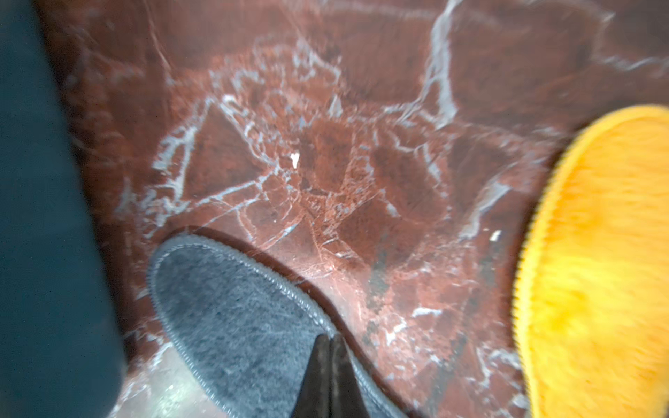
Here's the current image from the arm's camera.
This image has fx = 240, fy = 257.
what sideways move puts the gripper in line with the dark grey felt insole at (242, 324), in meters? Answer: 0.046 m to the left
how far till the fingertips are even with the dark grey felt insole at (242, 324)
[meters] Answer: 0.025 m
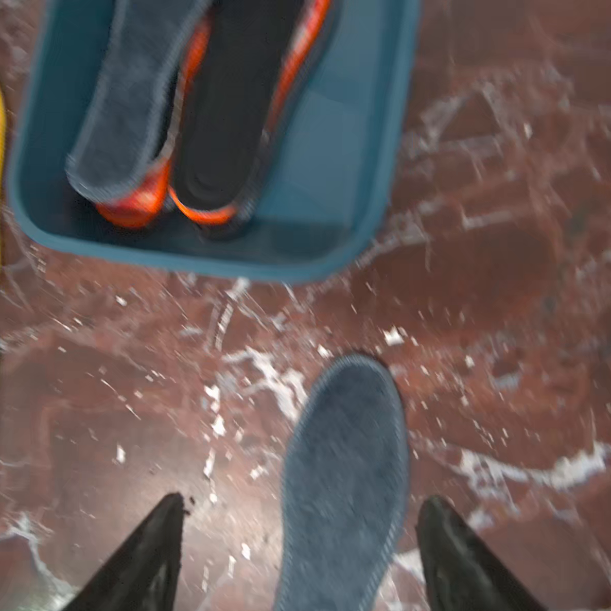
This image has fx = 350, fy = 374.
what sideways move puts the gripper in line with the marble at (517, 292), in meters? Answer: 0.146 m to the right
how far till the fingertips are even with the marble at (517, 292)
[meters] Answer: 0.153 m
